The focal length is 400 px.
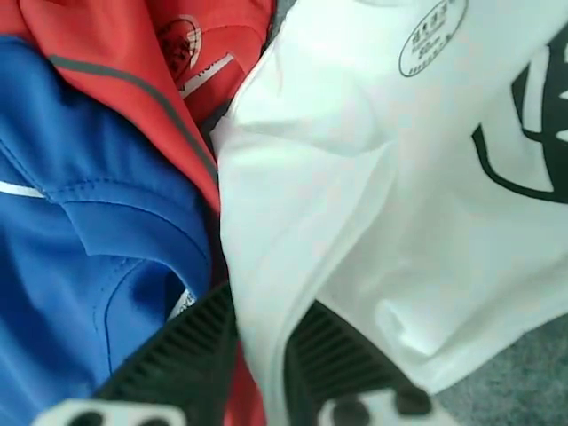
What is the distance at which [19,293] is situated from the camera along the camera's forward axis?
14.6 cm

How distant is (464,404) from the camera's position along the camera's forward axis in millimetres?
184

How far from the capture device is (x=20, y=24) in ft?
0.499

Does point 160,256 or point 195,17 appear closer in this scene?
point 160,256

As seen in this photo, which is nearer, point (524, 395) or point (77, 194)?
point (77, 194)

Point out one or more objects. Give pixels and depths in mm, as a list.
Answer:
- red shirt (106, 53): 139 mm

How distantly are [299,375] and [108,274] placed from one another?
85 millimetres

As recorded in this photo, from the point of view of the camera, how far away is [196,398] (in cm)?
8.0

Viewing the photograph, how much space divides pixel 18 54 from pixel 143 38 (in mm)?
43

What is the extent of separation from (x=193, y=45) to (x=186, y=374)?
12.5 cm

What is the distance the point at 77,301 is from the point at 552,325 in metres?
0.195

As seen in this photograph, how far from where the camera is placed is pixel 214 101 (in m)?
0.173

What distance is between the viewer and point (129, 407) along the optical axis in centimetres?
7.4

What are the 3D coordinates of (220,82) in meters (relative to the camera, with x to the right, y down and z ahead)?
(-0.026, -0.055, 0.167)

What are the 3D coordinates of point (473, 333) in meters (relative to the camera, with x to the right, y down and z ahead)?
(0.077, 0.048, 0.162)

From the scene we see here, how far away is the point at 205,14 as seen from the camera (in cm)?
15.8

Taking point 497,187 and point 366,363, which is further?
point 497,187

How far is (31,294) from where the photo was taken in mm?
148
